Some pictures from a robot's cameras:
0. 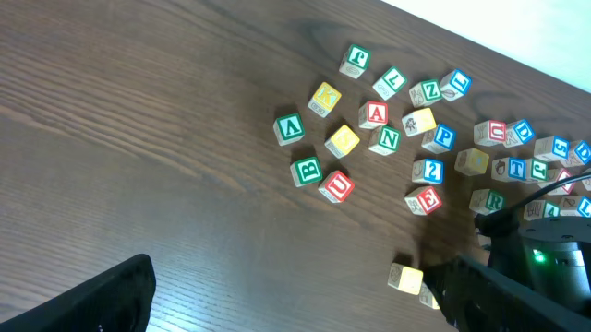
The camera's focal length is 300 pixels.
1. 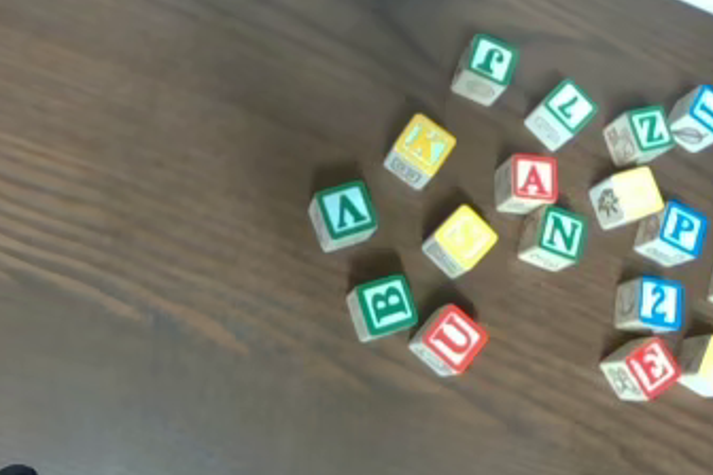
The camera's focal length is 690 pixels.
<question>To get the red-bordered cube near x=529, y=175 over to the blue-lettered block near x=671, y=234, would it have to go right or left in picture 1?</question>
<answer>right</answer>
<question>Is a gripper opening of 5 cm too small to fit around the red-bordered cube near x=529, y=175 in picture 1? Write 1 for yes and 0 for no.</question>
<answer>0</answer>
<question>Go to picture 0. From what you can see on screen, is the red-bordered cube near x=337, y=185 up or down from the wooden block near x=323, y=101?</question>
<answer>down</answer>
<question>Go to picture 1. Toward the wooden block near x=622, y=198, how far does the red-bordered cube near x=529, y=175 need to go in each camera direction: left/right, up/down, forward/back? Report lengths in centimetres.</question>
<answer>right 6, down 1, forward 1</answer>
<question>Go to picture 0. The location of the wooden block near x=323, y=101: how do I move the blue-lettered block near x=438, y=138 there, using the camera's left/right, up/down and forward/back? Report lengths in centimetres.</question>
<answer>left 16, up 5, back 3</answer>
